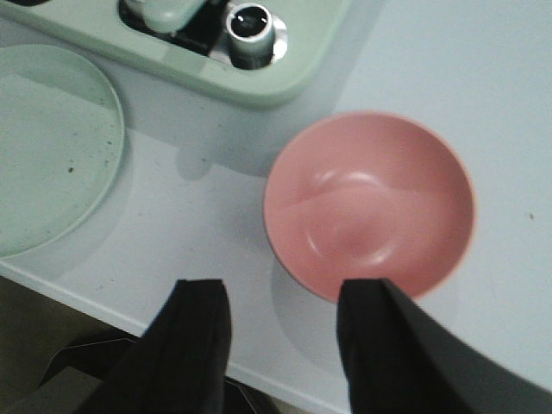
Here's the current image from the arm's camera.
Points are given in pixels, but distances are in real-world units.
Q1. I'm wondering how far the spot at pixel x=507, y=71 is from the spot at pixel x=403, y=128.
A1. About 13.5 cm apart.

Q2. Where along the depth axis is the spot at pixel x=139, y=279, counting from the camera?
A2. Looks like 32.6 cm.

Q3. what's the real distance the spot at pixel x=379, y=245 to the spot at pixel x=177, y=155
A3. approx 17.6 cm

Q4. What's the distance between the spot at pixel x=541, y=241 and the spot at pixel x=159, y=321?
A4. Straight line: 31.5 cm.

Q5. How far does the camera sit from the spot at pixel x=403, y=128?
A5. Around 29.2 cm.

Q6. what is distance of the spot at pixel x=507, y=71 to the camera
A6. About 35.5 cm.

